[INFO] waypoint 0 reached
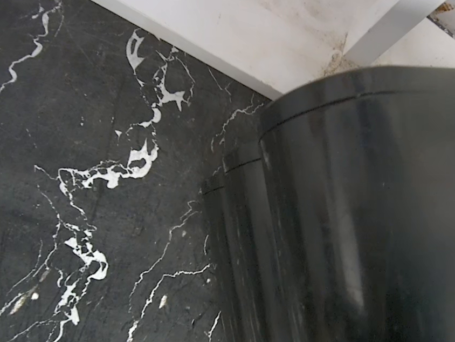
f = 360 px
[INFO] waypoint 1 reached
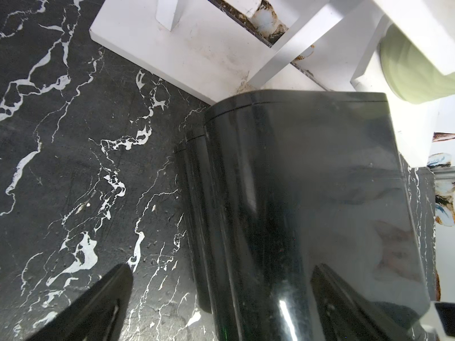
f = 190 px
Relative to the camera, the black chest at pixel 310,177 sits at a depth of 127 millimetres.
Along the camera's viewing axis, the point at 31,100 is 210 millimetres out.
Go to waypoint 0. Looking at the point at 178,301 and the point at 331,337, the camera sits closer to the point at 331,337.
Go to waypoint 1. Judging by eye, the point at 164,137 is 270 millimetres from the camera.
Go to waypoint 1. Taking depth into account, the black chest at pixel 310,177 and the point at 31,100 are 299 millimetres apart.
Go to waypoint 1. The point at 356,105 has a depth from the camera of 158 millimetres.
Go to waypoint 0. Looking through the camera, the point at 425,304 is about 96 millimetres away.
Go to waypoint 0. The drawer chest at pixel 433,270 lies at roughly 99 millimetres from the camera.
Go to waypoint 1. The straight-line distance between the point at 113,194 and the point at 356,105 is 272 millimetres.
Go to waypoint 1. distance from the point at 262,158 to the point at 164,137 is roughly 192 millimetres
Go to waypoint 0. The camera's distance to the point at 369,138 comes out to 109 millimetres.
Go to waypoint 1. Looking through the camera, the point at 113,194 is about 236 millimetres away.
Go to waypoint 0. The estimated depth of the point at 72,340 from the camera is 238 millimetres.
